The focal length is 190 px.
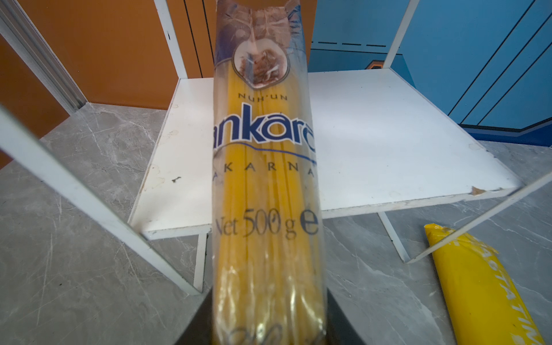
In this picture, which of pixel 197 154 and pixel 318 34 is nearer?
pixel 197 154

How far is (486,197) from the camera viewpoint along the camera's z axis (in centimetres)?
14.9

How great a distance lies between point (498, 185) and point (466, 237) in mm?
166

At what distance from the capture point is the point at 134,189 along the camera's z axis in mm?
344

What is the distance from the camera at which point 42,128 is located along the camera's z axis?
47.8 centimetres

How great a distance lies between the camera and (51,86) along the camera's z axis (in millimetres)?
484

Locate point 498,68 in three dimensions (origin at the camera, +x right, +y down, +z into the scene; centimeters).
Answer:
(42.6, -17.4, 35.8)

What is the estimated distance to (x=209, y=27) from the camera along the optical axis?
378mm

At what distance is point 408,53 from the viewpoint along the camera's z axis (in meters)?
0.36

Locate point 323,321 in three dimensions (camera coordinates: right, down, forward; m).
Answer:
(0.016, 0.040, 0.055)

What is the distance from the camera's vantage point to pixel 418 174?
154 millimetres

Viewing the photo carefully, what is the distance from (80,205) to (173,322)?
0.668ft

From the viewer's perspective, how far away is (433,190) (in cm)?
14.4

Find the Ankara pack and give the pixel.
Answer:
(266, 185)

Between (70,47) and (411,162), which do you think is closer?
(411,162)

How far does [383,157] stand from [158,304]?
294 mm

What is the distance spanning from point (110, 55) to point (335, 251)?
1.979ft

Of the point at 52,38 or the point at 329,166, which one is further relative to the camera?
the point at 52,38
